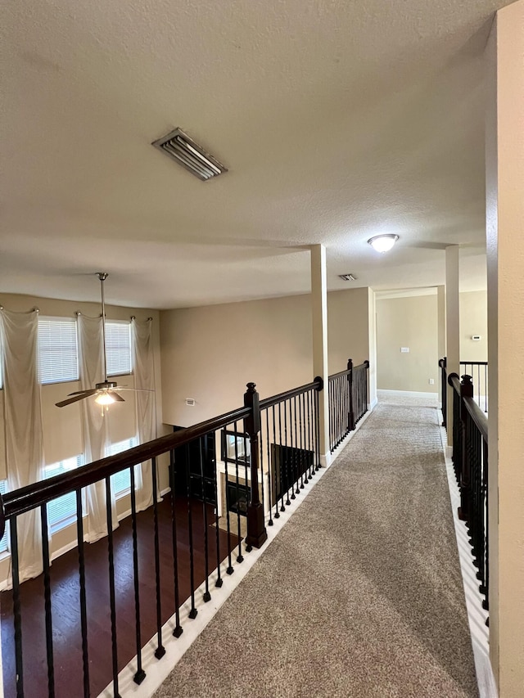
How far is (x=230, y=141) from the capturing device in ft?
5.07

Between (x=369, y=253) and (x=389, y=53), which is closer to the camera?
(x=389, y=53)

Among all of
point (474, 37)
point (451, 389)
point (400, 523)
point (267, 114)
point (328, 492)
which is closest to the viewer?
point (474, 37)

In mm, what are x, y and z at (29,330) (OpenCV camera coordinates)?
(-4158, -336, 5379)

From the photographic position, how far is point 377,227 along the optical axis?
2.75 metres

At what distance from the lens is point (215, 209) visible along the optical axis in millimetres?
2307

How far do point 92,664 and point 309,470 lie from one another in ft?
10.6

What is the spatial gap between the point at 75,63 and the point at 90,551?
713cm

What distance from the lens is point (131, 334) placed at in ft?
24.6

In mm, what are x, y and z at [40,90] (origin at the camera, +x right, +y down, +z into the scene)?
(-871, -1017, 1185)

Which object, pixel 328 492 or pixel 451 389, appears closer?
pixel 328 492

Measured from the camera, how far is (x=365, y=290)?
5.82 metres

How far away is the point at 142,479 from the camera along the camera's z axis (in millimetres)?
7445

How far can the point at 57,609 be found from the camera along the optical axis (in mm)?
4309

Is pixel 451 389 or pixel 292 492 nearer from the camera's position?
pixel 292 492

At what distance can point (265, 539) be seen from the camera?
207 centimetres

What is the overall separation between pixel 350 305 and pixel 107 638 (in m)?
6.14

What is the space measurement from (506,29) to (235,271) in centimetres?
347

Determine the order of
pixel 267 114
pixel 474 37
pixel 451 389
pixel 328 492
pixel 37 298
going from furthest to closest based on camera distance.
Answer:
pixel 37 298
pixel 451 389
pixel 328 492
pixel 267 114
pixel 474 37

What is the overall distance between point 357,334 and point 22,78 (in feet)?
18.3

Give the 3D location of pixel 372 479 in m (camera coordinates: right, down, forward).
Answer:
(1.07, 1.26, 2.90)

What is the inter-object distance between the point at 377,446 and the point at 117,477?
19.5 feet

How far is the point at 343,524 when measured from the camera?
87.8 inches
